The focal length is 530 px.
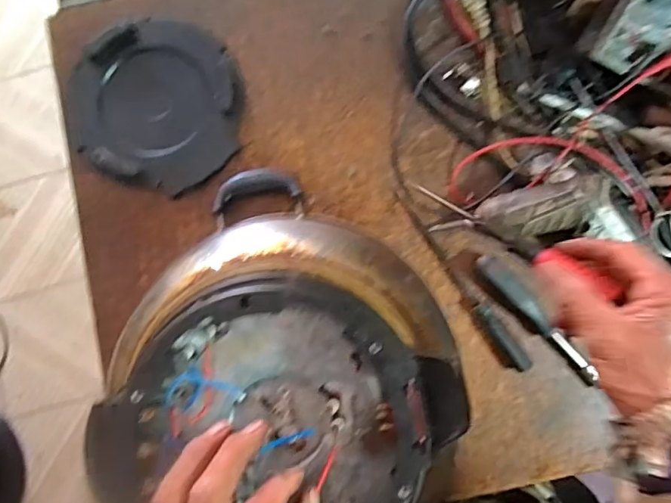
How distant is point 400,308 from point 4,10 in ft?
4.642

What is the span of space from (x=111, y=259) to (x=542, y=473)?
0.483 metres

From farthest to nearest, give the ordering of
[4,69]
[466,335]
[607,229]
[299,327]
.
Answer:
[4,69] → [466,335] → [607,229] → [299,327]

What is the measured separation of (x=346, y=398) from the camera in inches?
15.29

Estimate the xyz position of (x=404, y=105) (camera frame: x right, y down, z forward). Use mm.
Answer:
(73, -155, 556)

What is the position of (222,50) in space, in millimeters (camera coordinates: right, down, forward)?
(-122, -217, 563)

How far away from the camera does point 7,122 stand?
4.324 ft

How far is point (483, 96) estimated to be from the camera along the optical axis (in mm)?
553

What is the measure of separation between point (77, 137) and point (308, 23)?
276 millimetres

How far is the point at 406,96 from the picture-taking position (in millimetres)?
555

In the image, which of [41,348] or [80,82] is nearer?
[80,82]

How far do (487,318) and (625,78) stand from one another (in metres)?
0.268

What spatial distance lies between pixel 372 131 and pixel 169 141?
0.706 ft

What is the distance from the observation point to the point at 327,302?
353 millimetres

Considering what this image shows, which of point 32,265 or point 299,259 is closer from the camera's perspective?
point 299,259

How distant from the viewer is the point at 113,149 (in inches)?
21.43

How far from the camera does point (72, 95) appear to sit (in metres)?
0.559

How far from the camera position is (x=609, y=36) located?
49.9 cm

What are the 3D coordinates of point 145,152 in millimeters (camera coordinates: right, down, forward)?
(-198, -104, 549)

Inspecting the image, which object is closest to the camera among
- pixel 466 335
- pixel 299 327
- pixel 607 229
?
pixel 299 327

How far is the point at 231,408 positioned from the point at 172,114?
321 millimetres

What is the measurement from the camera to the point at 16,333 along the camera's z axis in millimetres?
1307

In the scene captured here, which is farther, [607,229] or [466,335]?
[466,335]
